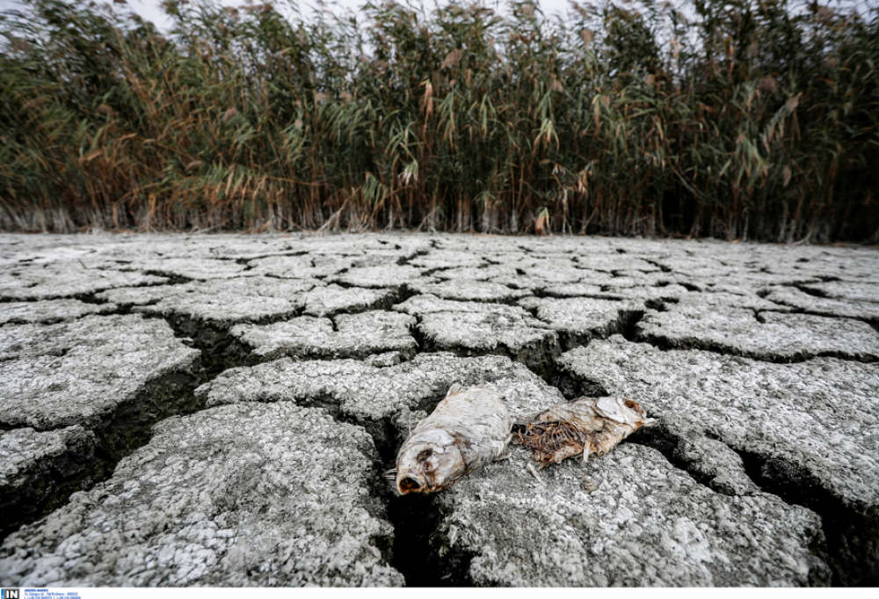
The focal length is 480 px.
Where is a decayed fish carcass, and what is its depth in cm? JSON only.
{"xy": [580, 427], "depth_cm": 48.1}
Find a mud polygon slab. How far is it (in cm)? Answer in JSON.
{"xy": [623, 528], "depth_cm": 38.8}
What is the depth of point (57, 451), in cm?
45.1
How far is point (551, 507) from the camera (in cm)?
40.6
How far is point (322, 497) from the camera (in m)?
0.41
